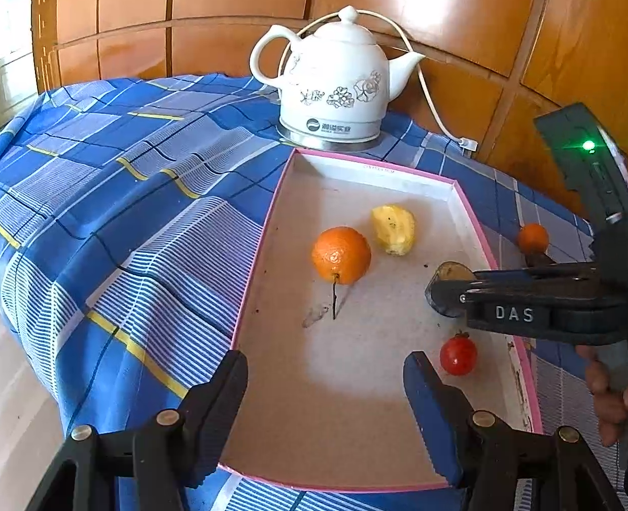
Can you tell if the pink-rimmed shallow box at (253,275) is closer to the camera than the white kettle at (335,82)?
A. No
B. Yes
B
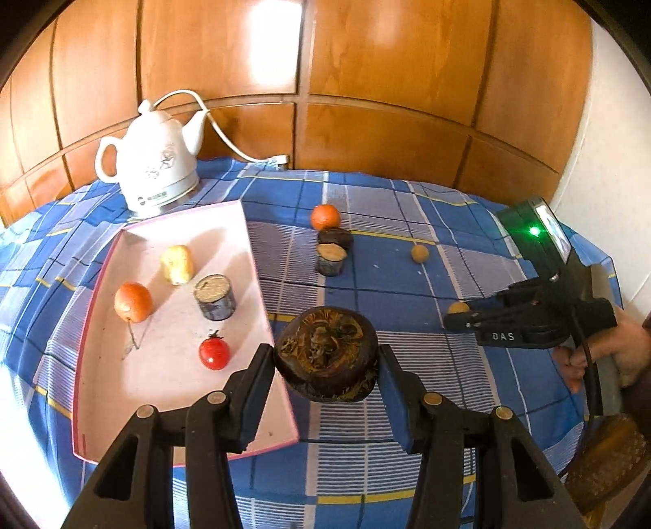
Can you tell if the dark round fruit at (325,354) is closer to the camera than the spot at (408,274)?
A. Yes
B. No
A
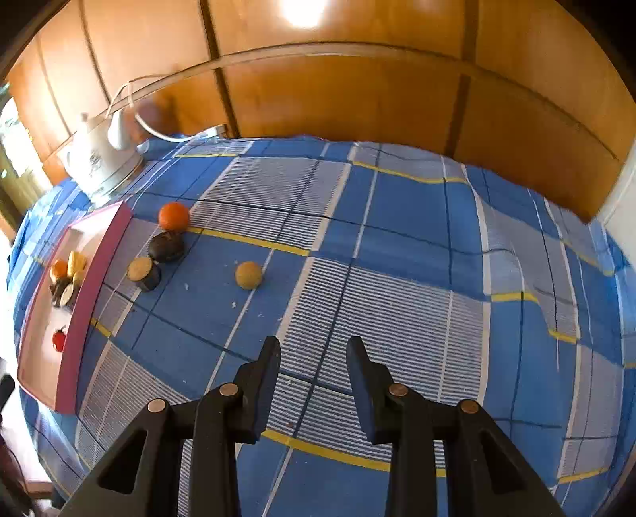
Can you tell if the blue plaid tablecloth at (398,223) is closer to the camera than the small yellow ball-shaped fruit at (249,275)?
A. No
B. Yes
A
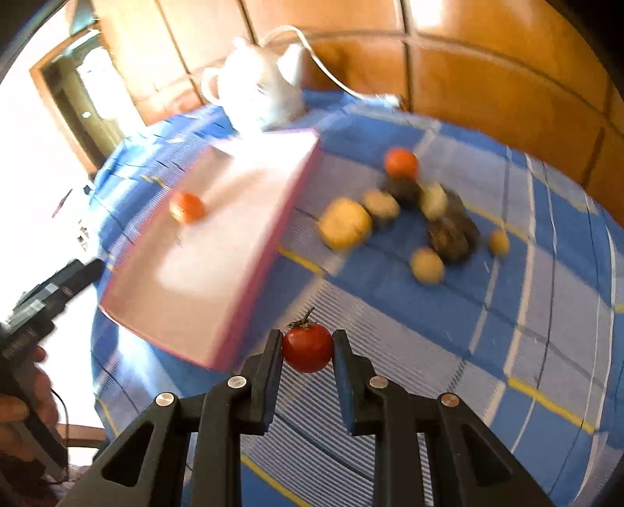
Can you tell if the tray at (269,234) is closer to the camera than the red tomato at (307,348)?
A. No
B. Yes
A
